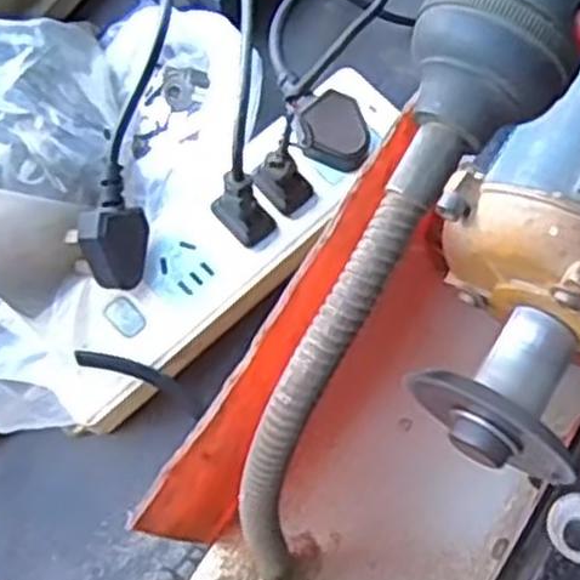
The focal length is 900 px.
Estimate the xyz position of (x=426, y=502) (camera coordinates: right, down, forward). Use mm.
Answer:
(51, 78, 343)

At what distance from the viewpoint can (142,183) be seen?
410mm

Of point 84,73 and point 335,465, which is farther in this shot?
point 84,73

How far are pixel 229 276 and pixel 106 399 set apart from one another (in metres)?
0.071

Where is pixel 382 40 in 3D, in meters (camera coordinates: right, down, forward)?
(0.048, -0.129, 0.456)

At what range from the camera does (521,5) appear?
0.187m

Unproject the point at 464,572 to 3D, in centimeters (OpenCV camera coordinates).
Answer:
(6.3, 10.1, 33.3)

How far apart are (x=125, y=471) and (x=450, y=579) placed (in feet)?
0.468

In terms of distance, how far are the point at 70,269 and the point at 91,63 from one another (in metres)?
0.102

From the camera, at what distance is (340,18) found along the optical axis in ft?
1.488

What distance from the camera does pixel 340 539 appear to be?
0.339 meters

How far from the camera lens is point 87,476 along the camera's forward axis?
39.4 centimetres

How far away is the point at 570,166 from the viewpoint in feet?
0.842

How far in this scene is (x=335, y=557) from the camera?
337 millimetres

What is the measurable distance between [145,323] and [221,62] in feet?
0.428

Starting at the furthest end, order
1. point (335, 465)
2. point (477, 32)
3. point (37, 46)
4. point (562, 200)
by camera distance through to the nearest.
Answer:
point (37, 46) > point (335, 465) > point (562, 200) > point (477, 32)

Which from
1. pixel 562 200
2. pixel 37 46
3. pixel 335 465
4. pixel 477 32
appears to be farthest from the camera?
pixel 37 46

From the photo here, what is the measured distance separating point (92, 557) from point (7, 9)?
0.245 metres

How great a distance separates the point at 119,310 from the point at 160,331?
0.020 m

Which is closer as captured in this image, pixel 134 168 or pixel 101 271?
pixel 101 271

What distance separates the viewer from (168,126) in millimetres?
432

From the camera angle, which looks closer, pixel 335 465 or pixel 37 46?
pixel 335 465

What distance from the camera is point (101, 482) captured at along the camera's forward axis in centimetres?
39.3
